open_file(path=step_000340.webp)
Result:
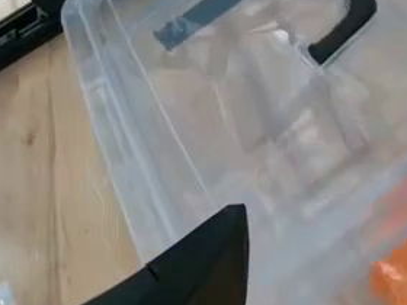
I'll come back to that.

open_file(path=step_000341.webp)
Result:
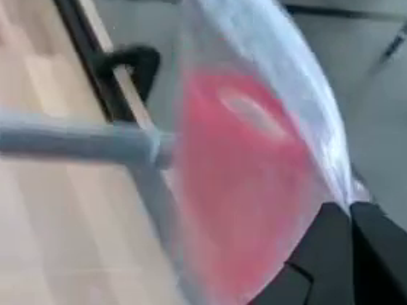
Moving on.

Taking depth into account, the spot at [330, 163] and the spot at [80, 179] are 36 centimeters apart.
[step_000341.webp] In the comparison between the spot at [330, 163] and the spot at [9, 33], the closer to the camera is the spot at [330, 163].
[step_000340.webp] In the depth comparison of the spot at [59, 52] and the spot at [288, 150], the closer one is the spot at [288, 150].
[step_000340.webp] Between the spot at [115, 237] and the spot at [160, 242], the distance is 5 centimeters.
